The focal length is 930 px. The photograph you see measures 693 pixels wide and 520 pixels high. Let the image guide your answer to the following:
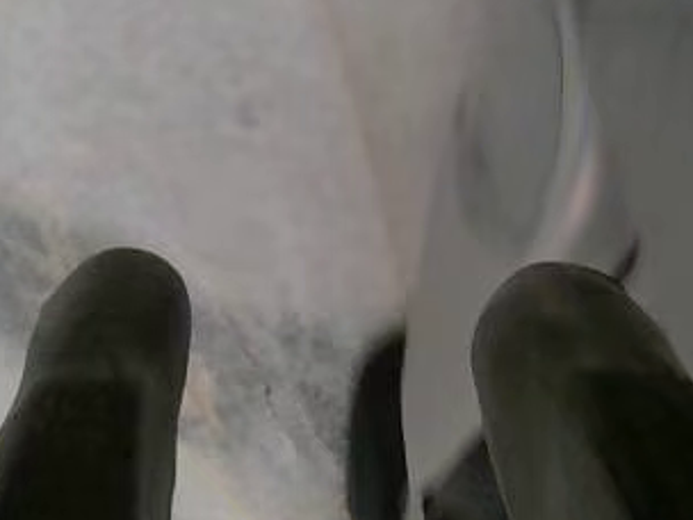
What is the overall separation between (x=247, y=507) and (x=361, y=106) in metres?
0.226

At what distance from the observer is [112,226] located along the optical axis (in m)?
0.495

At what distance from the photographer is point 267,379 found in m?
0.503

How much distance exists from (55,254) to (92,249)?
0.020m

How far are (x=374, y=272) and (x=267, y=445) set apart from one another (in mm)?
111

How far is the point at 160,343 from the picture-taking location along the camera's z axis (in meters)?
0.086

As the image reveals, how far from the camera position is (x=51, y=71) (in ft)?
1.609

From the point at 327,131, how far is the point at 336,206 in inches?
1.60

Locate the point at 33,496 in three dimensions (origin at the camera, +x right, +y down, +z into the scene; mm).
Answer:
(-21, 16, 60)

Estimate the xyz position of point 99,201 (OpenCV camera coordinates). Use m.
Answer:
(-0.135, -0.031, 0.494)

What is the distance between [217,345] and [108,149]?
0.121m

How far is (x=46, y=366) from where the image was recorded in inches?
2.95

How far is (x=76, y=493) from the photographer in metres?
0.061

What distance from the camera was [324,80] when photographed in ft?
1.650

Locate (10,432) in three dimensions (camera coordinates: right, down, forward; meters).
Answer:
(-0.025, 0.013, 0.066)

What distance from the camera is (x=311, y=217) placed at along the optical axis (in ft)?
1.654

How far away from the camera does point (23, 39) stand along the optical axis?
0.489m
